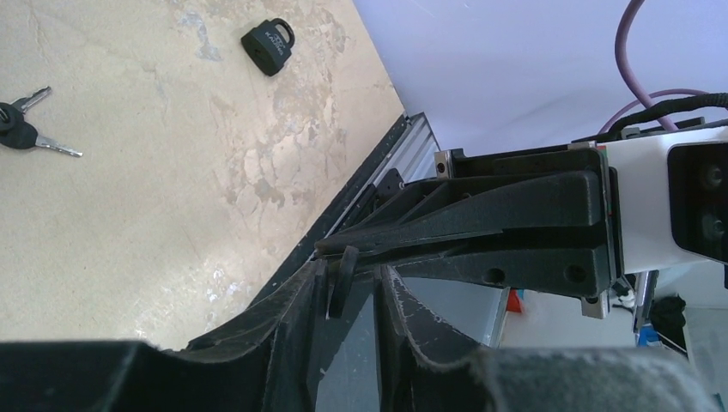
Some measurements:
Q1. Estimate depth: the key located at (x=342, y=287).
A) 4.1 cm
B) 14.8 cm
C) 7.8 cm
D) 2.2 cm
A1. B

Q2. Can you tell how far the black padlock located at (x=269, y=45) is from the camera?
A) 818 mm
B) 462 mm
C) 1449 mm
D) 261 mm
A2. B

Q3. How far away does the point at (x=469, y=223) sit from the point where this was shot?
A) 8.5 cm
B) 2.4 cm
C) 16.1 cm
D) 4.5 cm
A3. C

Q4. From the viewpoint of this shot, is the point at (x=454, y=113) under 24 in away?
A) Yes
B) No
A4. B

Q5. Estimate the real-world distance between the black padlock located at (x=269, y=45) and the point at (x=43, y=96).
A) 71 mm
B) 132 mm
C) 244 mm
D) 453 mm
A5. C

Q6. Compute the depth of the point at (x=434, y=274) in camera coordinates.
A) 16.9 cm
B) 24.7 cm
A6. A

